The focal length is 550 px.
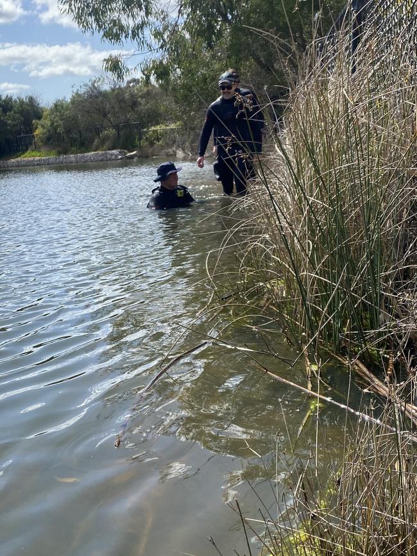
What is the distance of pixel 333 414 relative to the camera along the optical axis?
100 inches

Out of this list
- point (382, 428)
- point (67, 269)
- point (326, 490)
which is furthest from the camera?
point (67, 269)

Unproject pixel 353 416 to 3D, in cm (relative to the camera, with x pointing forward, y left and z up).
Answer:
(254, -67, -65)

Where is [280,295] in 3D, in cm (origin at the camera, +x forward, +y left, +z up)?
(347, -46, -11)

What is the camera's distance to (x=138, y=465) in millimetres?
2344

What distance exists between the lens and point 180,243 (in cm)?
695

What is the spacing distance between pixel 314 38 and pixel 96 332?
2.47m

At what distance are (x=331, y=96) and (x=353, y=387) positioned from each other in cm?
171

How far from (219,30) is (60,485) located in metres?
17.1

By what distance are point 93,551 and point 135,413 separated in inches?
37.7

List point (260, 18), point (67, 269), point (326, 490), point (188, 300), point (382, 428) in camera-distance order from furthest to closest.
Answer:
point (260, 18) → point (67, 269) → point (188, 300) → point (326, 490) → point (382, 428)

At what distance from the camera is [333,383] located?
2.81 metres

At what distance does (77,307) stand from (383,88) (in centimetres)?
297

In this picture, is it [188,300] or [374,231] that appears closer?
[374,231]

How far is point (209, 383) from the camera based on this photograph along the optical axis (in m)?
3.04

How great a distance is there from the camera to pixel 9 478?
2.36 meters

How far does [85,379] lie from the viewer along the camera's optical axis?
10.7ft

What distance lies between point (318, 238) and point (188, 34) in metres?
16.4

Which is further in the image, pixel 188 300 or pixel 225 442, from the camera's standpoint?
pixel 188 300

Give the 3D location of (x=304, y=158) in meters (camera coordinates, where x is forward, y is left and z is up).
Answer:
(3.19, -0.56, 0.70)

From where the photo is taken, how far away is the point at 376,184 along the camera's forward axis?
2.77m

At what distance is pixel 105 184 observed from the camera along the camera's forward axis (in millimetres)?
17438

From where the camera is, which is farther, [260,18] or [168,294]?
[260,18]
